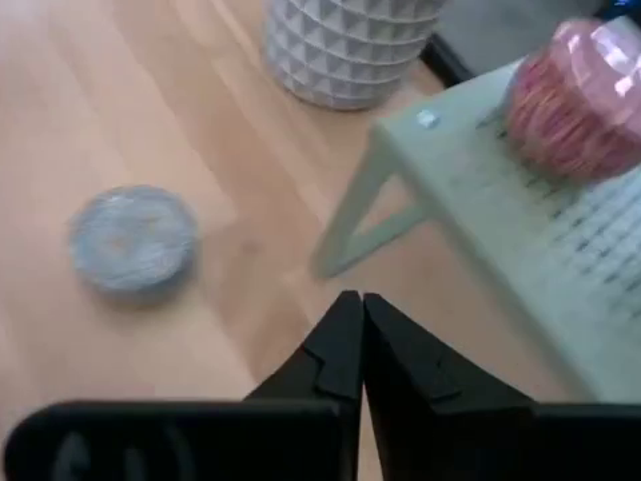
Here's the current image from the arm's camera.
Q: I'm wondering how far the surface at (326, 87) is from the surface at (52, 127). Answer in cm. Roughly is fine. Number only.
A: 19
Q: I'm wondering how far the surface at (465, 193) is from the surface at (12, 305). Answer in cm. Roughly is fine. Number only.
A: 24
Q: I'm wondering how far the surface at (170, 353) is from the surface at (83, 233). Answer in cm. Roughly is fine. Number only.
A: 8
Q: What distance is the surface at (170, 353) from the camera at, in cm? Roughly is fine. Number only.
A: 24
